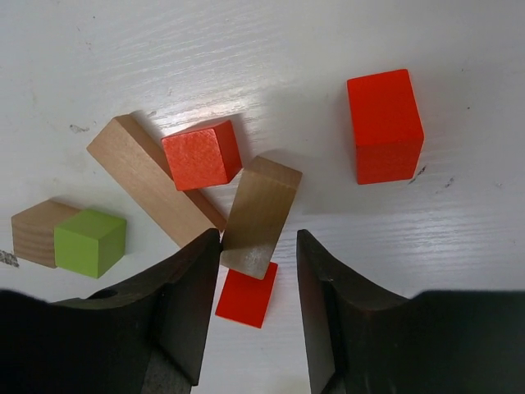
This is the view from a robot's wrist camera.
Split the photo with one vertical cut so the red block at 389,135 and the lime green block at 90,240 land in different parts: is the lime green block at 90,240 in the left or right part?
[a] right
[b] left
[b]
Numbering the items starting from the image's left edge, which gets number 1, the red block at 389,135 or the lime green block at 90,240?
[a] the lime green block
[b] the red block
[a]
